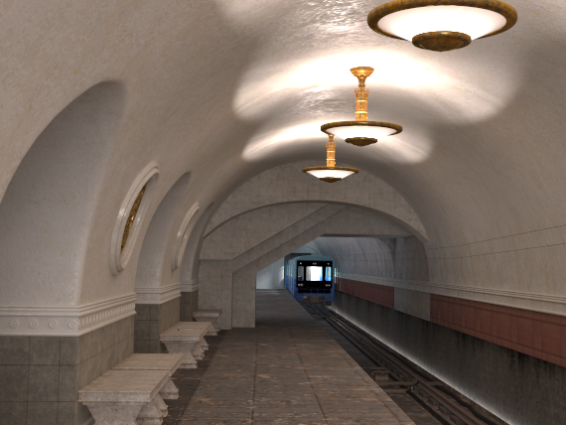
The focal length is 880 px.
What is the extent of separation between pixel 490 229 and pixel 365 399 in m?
5.27

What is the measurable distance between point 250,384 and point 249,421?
2.75m

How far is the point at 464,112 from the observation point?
455 inches

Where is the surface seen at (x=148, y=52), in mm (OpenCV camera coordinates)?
(-945, -1130, 6226)

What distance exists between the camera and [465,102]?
11111 millimetres

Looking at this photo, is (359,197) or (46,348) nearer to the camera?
(46,348)

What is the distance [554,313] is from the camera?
11936 millimetres

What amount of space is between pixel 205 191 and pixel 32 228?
7.89 metres

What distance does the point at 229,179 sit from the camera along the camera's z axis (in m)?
17.3

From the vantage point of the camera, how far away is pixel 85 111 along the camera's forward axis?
22.3 ft

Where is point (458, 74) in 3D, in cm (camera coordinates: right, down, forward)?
(204, -160, 1014)

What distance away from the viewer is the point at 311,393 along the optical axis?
1102 cm

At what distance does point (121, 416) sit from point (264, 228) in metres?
13.5

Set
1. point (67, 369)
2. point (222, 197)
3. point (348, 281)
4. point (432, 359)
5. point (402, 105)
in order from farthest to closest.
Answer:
point (348, 281) > point (432, 359) > point (222, 197) > point (402, 105) > point (67, 369)

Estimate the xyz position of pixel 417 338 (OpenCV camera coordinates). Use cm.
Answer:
(357, 332, 2324)

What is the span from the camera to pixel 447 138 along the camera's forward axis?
1331cm

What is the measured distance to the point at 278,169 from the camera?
20.3 metres

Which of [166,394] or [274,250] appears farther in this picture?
[274,250]

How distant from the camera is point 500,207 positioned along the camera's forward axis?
535 inches

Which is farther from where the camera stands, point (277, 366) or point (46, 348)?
point (277, 366)

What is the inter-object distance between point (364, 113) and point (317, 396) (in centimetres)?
350

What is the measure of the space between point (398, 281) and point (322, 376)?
13.4m

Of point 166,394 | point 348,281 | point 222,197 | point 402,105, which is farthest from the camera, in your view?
point 348,281
